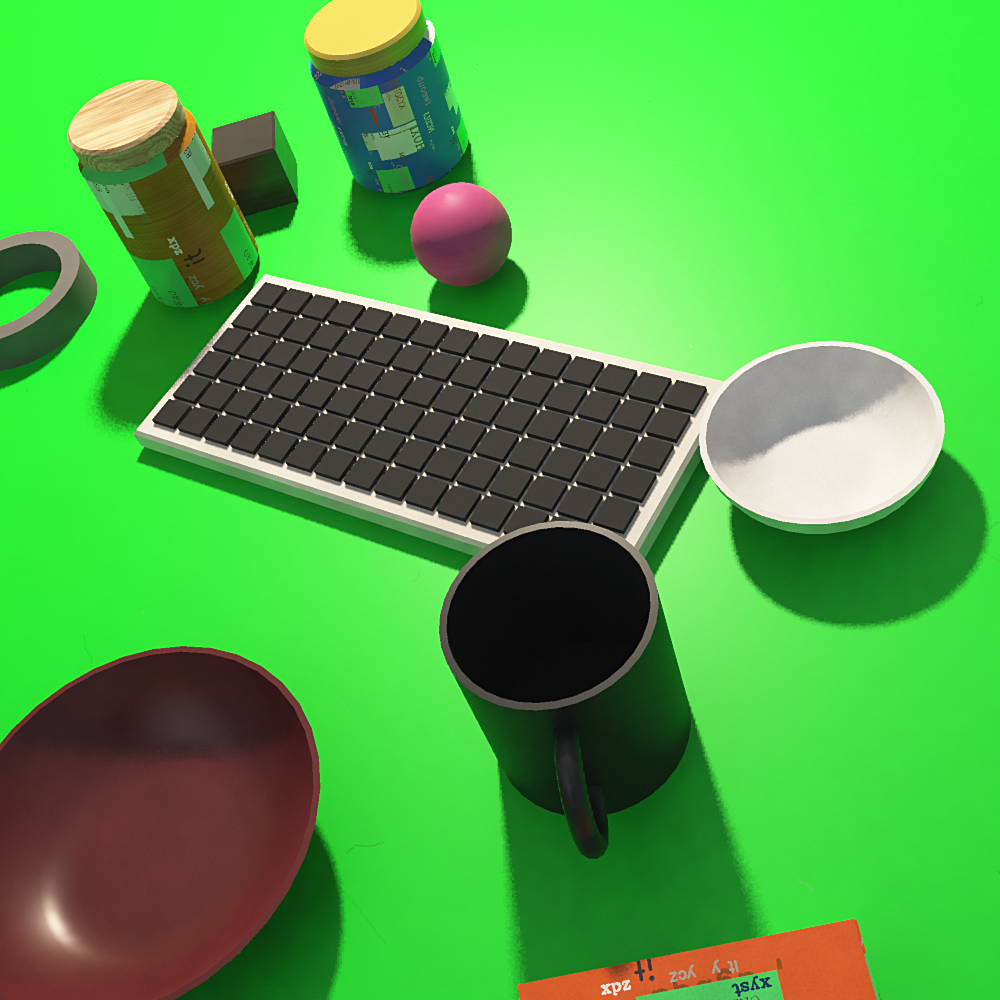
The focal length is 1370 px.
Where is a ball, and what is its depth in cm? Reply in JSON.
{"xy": [461, 234], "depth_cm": 73.5}
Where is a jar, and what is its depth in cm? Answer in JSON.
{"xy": [163, 193], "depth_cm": 75.6}
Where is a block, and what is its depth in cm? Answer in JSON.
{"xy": [256, 162], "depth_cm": 84.1}
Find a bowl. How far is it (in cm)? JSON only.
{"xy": [149, 825], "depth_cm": 60.3}
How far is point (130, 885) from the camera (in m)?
0.587
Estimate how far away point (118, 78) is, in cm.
101.7
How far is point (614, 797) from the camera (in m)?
0.547
